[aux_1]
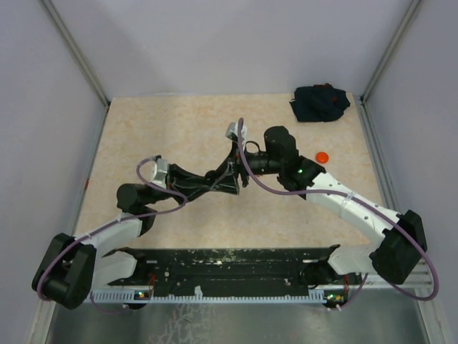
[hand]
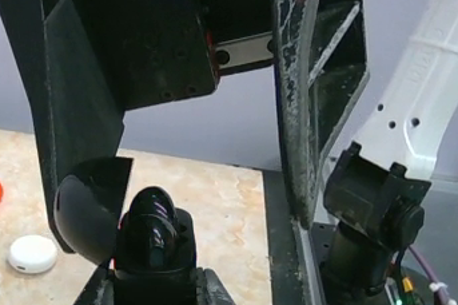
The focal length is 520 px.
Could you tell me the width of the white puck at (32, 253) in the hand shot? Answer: 5.0 centimetres
